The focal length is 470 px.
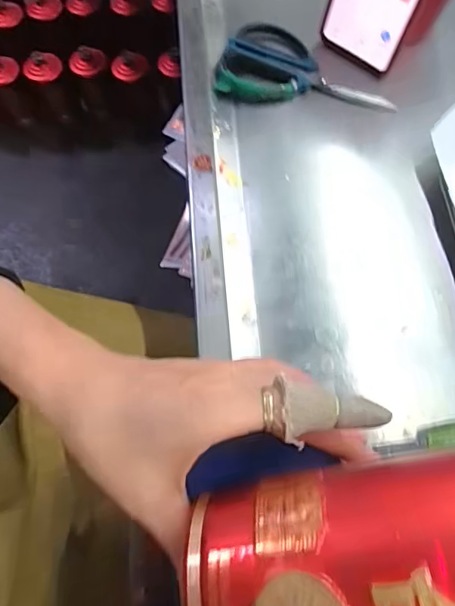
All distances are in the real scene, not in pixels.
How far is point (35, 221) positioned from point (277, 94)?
2.548ft

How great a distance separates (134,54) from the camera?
3.218 feet

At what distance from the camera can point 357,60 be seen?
42.8cm

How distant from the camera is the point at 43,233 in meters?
1.024

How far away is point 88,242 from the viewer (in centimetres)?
101.7

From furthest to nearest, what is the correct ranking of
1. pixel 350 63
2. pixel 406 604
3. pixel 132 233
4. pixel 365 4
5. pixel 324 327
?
1. pixel 132 233
2. pixel 350 63
3. pixel 365 4
4. pixel 324 327
5. pixel 406 604

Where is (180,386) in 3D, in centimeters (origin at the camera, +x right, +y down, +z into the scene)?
(-2.2, 4.0, 23.4)

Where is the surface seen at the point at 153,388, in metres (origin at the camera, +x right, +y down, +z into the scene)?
(-0.035, 0.041, 0.234)

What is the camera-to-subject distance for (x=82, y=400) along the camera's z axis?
0.772 ft

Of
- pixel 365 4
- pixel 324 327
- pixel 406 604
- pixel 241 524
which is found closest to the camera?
pixel 406 604

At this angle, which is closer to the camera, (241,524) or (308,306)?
(241,524)

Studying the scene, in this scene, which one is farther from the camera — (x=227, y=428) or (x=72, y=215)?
(x=72, y=215)

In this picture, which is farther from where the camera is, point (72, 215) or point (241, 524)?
point (72, 215)

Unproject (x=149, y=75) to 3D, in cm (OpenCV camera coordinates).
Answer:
(-17.2, -50.2, 100.3)

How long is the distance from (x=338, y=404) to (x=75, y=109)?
1.057 metres

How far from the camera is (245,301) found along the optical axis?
13.83 inches

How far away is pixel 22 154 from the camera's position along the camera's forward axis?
112.8cm

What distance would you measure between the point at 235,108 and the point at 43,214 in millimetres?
754

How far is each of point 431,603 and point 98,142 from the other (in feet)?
3.696

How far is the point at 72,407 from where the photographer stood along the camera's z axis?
0.237 metres

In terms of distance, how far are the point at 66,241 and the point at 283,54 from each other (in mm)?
724

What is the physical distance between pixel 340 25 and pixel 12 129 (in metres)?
0.933

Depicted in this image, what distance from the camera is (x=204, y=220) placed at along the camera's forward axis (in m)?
0.368
